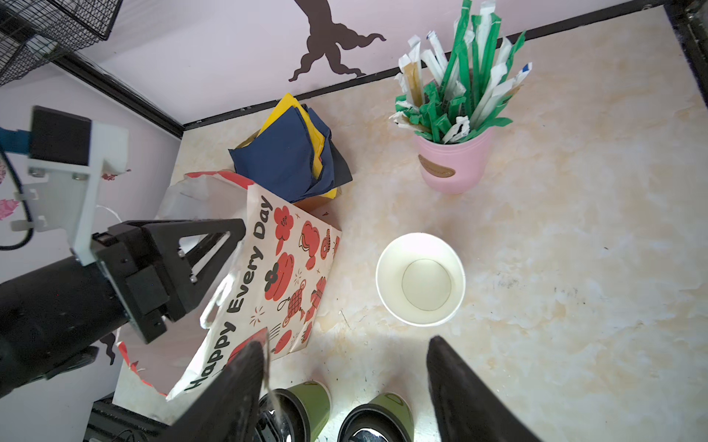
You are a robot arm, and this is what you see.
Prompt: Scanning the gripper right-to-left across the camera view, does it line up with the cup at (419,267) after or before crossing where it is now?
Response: before

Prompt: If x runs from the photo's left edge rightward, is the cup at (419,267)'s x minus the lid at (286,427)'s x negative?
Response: no

